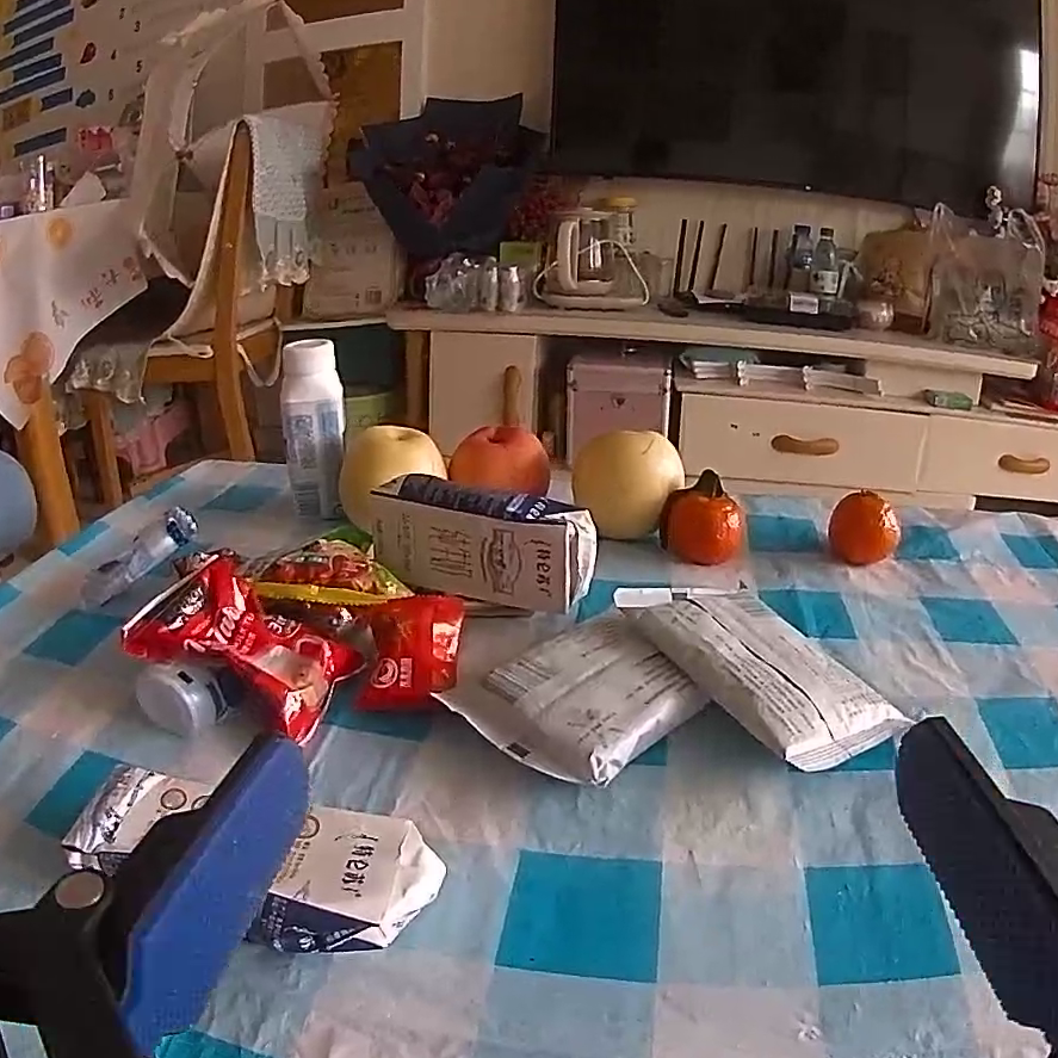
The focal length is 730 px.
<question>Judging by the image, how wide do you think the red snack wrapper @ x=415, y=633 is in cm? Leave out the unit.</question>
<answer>4.1</answer>
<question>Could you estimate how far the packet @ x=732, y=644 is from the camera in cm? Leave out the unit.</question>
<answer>34.8</answer>
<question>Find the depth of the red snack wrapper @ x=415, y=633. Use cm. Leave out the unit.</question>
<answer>35.3</answer>
